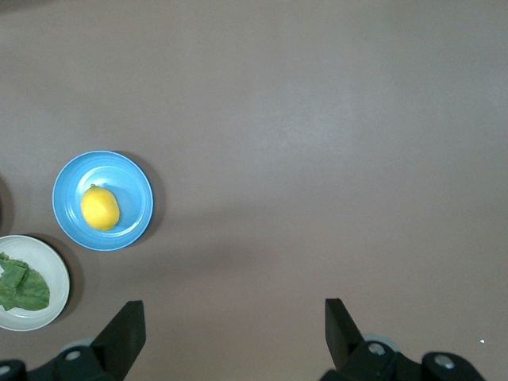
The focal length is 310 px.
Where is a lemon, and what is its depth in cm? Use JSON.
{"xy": [99, 206], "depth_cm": 56.2}
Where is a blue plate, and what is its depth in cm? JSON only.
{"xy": [108, 170], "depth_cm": 60.8}
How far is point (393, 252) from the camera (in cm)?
63.0
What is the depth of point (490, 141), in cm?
61.0
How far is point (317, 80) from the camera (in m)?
0.601
